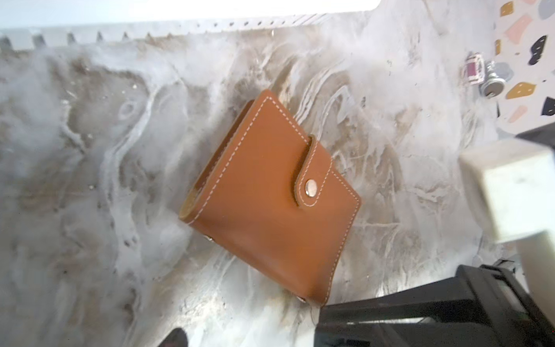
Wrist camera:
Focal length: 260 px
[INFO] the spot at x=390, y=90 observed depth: 0.25 meters
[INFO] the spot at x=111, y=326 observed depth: 0.11 meters
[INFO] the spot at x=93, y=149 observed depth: 0.11 meters
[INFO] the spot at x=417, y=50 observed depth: 0.29 meters
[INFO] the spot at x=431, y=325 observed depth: 0.12 meters
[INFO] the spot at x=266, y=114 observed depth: 0.14 meters
